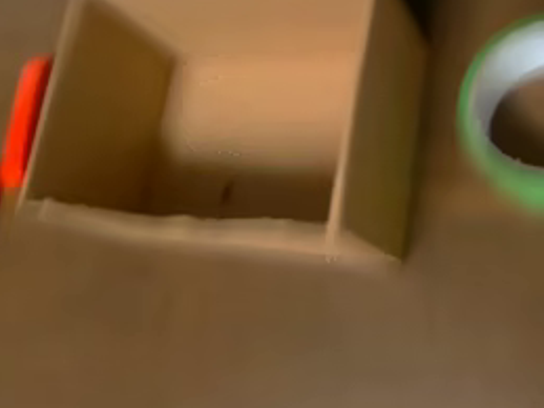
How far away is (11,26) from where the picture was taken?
1.899 feet

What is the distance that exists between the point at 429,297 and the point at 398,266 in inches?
0.96

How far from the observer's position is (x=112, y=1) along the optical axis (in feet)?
1.369

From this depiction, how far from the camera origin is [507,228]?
35.7 cm

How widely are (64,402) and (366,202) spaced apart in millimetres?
262

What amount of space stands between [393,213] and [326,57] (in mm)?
120

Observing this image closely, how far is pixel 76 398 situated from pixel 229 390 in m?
0.115

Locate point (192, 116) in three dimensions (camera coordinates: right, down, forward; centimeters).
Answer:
(-5.4, -6.0, 46.8)

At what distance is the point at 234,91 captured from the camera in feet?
1.497

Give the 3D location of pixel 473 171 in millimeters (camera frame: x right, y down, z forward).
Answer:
(112, -18, 373)

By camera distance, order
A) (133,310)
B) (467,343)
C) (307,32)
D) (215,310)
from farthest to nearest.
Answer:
(133,310)
(215,310)
(307,32)
(467,343)

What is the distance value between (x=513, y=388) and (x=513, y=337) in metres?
0.025

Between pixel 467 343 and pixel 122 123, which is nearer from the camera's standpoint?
pixel 467 343

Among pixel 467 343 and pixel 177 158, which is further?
pixel 177 158

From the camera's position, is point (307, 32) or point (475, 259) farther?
point (307, 32)

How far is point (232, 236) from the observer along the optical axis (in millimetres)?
328

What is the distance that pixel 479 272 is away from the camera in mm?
359

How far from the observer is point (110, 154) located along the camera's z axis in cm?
43.8

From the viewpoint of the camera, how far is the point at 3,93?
562 mm

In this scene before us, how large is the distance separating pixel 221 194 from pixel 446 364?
17.5cm

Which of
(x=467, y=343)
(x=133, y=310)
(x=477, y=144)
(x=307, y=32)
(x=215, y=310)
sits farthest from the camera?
(x=133, y=310)

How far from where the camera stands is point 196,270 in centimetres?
44.0

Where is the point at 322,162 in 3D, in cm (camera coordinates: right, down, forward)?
(3.1, -2.5, 41.5)
